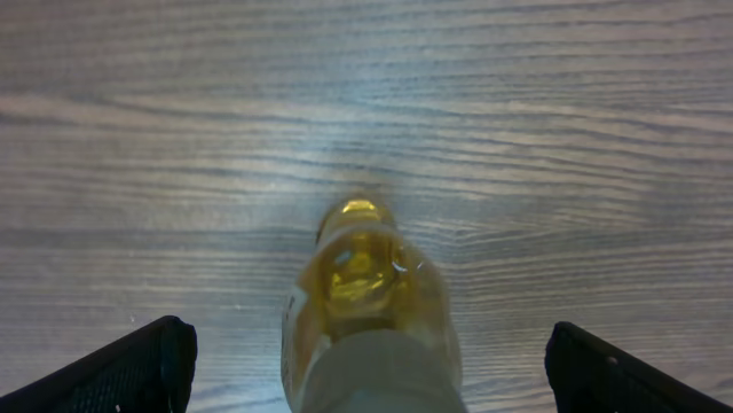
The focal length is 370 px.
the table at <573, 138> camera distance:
21.2 cm
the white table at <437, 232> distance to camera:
not visible
